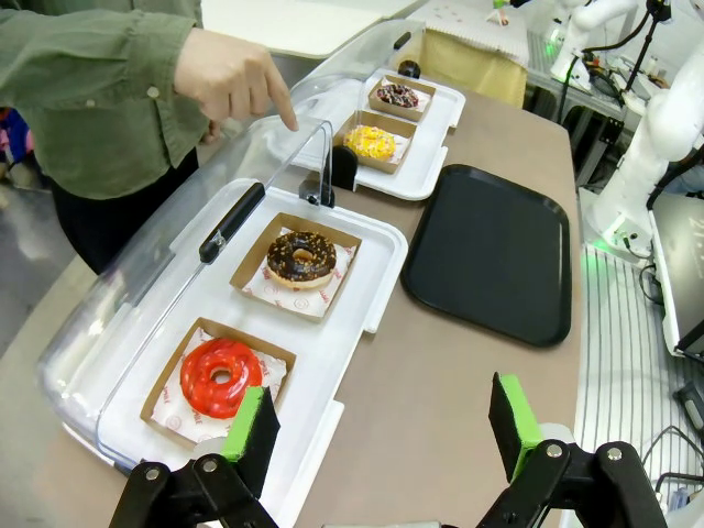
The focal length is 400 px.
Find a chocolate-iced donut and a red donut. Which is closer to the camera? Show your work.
Chocolate-iced donut: pixel (301, 259), depth ≈ 52.3 cm
Red donut: pixel (216, 400), depth ≈ 38.5 cm
Comparison: 38.5 < 52.3
Answer: red donut
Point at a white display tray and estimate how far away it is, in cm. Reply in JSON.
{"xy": [323, 345], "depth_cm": 47.7}
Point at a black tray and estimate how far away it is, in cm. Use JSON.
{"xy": [487, 263], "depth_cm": 59.5}
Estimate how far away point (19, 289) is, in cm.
129.8
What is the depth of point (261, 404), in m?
0.125
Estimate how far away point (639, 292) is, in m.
0.725
